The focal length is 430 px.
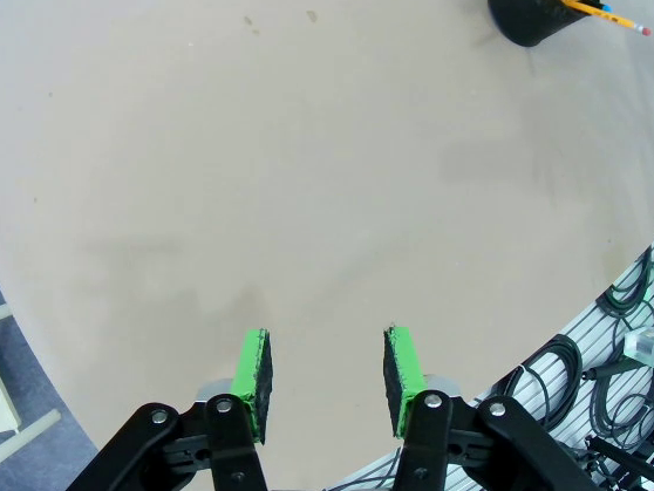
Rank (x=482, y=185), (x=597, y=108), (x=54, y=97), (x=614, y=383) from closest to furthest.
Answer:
(x=54, y=97) → (x=482, y=185) → (x=597, y=108) → (x=614, y=383)

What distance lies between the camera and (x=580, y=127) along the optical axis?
417mm

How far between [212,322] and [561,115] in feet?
1.385

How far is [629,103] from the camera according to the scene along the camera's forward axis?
1.429 ft

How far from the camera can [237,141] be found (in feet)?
1.129

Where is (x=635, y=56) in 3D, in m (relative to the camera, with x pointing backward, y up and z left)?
(-0.437, 0.260, -0.434)

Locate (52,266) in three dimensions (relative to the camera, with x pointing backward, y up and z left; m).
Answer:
(-0.318, -0.019, 0.240)

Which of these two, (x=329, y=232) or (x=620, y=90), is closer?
(x=329, y=232)

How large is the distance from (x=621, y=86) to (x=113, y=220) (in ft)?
1.984

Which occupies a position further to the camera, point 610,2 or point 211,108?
point 610,2

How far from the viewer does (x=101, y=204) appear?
12.75 inches

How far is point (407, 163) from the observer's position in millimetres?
375

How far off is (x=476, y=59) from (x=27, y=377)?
1.360 metres

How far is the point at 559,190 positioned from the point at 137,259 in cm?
42.7

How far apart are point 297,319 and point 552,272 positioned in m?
0.279

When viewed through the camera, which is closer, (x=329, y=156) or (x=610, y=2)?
(x=329, y=156)

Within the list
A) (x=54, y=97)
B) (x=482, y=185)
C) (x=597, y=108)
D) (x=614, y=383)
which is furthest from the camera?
(x=614, y=383)

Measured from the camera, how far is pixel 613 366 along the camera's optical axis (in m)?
0.601

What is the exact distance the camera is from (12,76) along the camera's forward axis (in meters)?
0.294

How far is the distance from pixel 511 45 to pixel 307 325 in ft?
1.173

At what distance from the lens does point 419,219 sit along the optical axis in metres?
0.381

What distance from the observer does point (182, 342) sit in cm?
34.6

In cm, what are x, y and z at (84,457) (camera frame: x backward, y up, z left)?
(-105.7, -66.8, 74.9)
